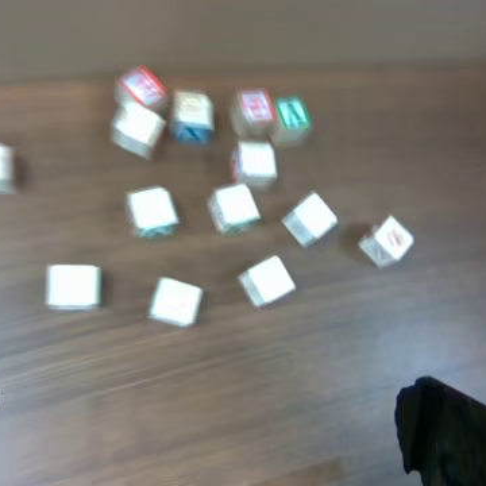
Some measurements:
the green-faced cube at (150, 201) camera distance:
0.371 m
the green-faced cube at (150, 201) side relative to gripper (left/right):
Left
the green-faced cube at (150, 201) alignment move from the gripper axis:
0.043 m left / 0.059 m down
